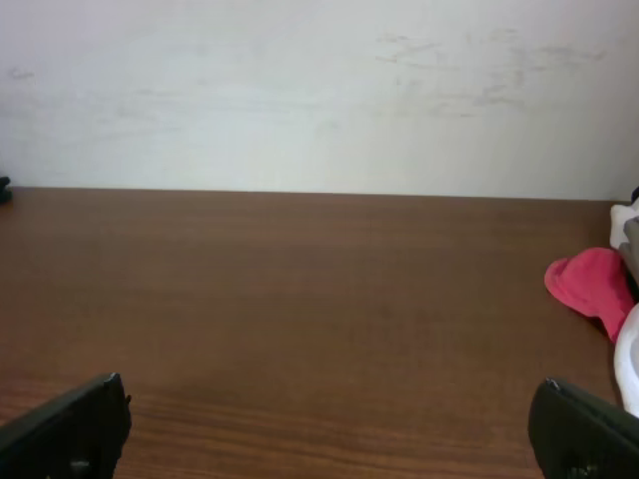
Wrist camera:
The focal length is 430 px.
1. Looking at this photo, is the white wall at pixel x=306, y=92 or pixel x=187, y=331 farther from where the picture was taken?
The white wall at pixel x=306, y=92
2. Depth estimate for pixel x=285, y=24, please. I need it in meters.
0.537 m
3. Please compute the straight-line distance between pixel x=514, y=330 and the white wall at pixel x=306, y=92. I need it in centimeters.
39.0 cm
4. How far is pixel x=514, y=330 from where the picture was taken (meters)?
0.360 m
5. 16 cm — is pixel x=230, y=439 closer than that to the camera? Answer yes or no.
No
